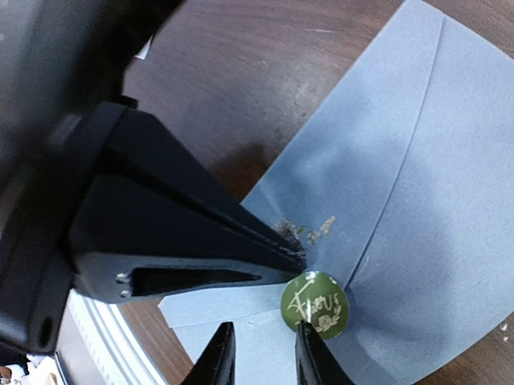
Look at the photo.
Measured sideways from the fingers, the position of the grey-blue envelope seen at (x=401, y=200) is 4.7 centimetres right.
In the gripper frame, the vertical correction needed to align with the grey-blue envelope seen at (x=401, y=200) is 4.9 centimetres up.
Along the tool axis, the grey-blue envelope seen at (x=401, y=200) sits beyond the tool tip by 1.5 centimetres.
